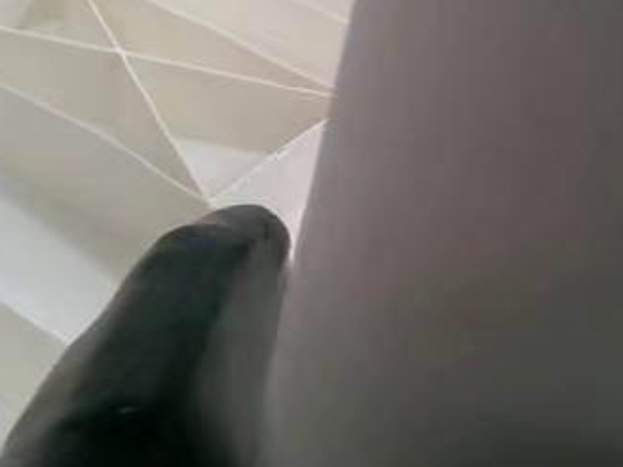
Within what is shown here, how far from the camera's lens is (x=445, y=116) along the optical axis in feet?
0.19

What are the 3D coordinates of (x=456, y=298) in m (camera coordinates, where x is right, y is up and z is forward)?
(0.012, -0.006, 0.064)

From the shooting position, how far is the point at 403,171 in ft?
0.20

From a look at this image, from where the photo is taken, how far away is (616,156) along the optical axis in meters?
0.05

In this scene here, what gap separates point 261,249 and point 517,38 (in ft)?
0.13

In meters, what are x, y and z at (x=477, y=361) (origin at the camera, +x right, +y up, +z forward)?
(0.015, -0.011, 0.066)

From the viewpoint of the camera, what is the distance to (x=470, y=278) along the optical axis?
6.3 cm

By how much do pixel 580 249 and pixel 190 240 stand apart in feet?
0.14

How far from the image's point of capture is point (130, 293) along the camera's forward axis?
0.08 m

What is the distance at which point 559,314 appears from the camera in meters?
0.06

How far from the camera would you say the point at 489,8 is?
5.2 cm

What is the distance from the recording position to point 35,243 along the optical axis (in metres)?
0.24

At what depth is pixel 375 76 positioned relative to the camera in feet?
0.20

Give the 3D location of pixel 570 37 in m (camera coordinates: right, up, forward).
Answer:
(0.018, 0.014, 0.050)
